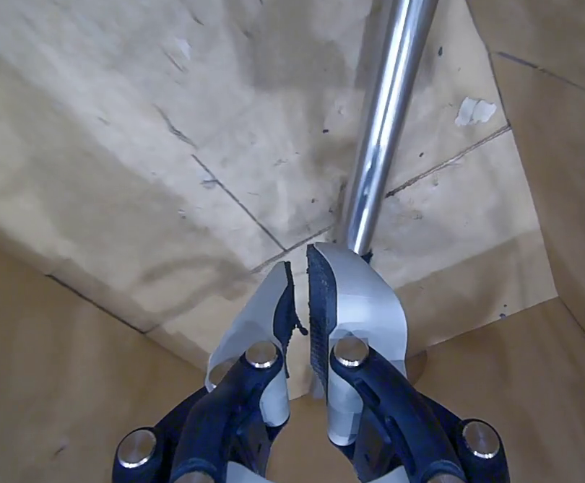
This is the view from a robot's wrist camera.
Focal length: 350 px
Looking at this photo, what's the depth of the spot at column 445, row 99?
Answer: The camera is 12.3 centimeters from the spot at column 445, row 99.
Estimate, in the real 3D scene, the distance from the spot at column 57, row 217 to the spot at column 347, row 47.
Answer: roughly 14.2 centimeters
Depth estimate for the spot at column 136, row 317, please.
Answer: Around 20.6 centimeters.
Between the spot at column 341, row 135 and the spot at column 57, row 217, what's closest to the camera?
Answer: The spot at column 341, row 135 is in front.
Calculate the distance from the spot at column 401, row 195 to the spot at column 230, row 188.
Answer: Just about 7.3 centimeters.
